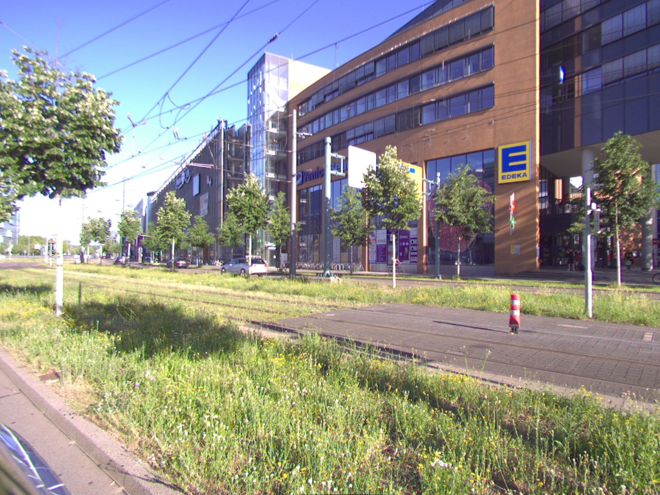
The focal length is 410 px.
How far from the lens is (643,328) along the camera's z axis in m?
9.17

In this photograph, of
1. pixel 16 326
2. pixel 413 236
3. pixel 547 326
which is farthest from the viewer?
pixel 413 236

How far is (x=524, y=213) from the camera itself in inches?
1239

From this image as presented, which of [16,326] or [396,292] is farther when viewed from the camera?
[396,292]

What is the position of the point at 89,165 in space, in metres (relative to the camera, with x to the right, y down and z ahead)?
(-4.95, -1.65, 8.74)

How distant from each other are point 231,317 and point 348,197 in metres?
24.2

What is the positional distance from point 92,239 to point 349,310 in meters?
47.6

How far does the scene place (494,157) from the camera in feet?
109

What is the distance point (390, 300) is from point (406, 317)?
3.80 meters

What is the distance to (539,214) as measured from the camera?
31.2 metres

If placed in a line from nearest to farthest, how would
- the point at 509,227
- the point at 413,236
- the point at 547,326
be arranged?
the point at 547,326 → the point at 509,227 → the point at 413,236

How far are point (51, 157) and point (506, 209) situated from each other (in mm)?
30998

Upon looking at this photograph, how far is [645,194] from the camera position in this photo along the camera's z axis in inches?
836

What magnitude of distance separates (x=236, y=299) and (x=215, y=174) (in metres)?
59.2

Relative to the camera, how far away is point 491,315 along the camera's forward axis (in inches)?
455

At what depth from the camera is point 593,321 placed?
33.9 feet

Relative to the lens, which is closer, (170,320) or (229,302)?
(170,320)

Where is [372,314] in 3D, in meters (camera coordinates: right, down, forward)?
(1.21, 1.84, 11.56)

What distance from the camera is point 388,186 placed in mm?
17681

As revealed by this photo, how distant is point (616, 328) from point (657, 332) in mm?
783

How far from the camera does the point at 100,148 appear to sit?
376 inches

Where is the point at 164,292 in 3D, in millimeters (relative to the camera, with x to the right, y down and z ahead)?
(-7813, 2063, 19912)

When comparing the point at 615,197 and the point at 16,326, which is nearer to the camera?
the point at 16,326
